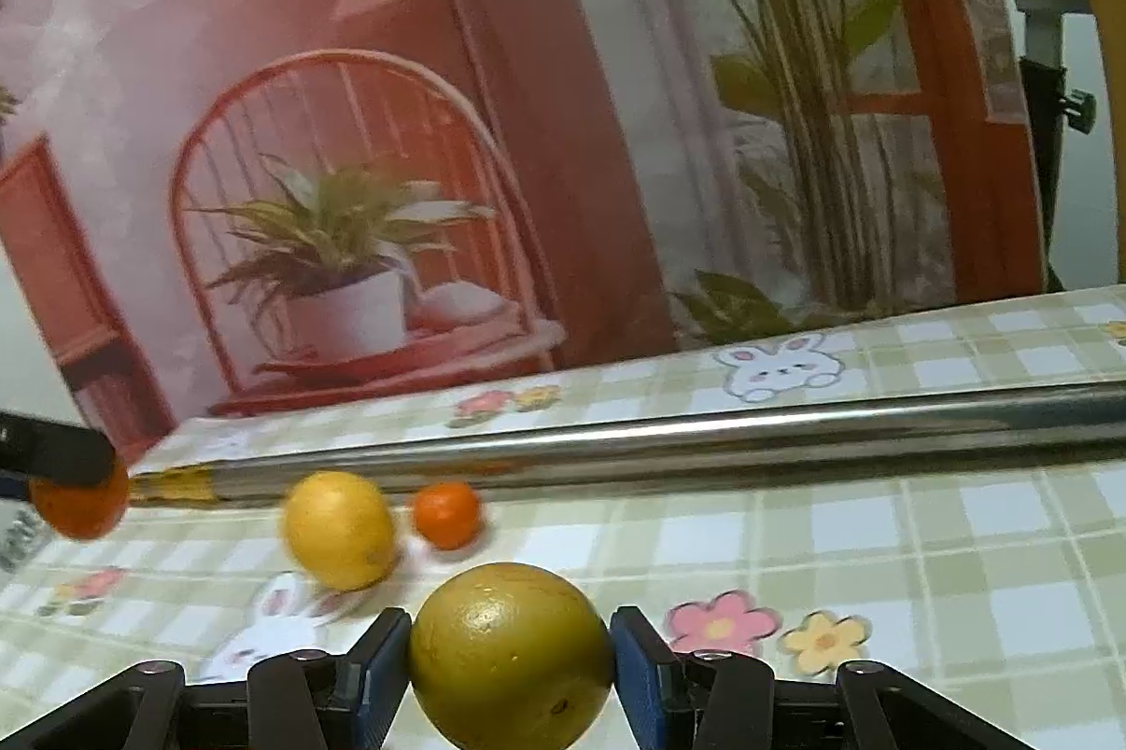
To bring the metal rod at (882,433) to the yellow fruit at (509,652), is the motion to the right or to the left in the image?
left
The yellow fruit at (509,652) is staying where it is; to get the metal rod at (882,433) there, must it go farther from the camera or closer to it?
closer
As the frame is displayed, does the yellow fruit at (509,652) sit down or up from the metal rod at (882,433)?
down
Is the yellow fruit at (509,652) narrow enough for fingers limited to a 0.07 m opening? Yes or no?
yes
